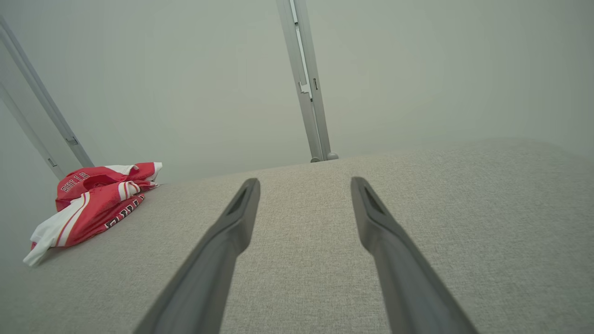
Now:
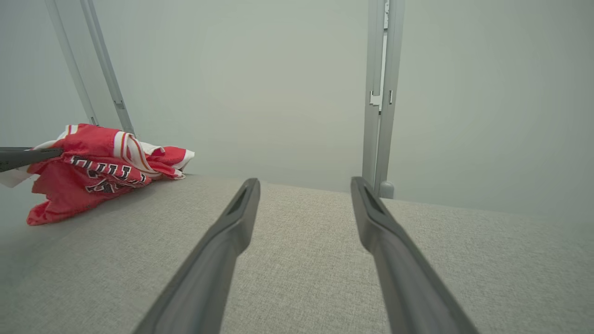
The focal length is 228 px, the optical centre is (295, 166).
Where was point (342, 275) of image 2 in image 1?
[292, 209]
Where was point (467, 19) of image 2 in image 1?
[353, 15]
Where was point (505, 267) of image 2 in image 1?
[393, 179]
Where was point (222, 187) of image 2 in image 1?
[195, 185]
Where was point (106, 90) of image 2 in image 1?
[57, 129]
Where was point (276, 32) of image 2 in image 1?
[209, 48]
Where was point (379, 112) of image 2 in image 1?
[311, 99]
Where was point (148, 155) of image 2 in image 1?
[126, 175]
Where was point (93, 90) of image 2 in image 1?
[44, 132]
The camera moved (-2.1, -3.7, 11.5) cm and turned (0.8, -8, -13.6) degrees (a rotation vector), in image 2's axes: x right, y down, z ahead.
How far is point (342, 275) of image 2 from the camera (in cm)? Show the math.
In image 1: (292, 209)
Lens distortion: small
Corrected for the turn = (292, 209) rotated by (-0.8, 8, 13.6) degrees = (313, 214)
Parallax in y = 214 - 275 = -61 px
Pixels from centre = 214 - 166 = 48 px
Depth = (focal length * move down - pixels from centre * move ahead) / parallax = (228 * (-3.7) - 48 * 11.5) / (-61) = (-843.6 - 552) / (-61) = -1395.6 / (-61) = 22.9 cm
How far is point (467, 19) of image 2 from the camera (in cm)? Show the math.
In image 1: (353, 15)
Lens distortion: too large to triangulate
Estimated depth ~ 40.3 cm
